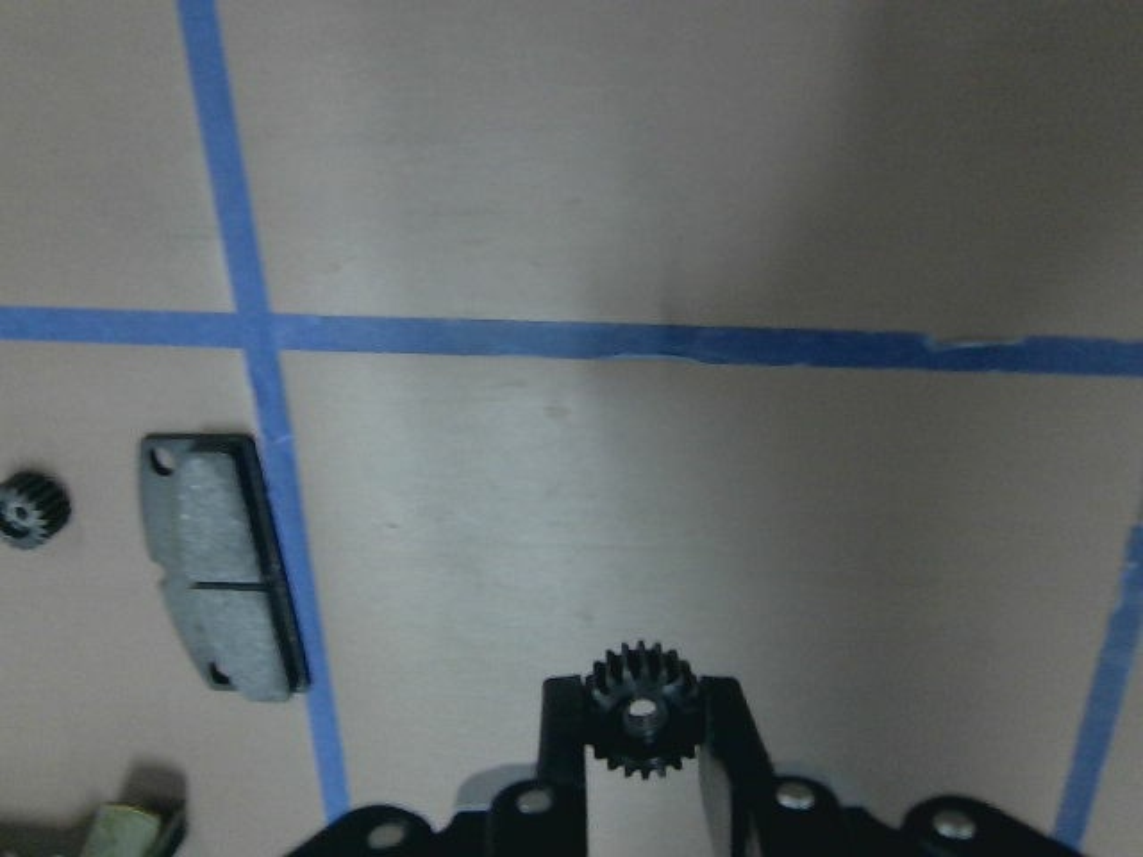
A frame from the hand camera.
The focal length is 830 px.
The bearing gear at (645, 722) measures 20mm across.
From where the picture was taken, the bearing gear at (645, 722) is about 146mm away.
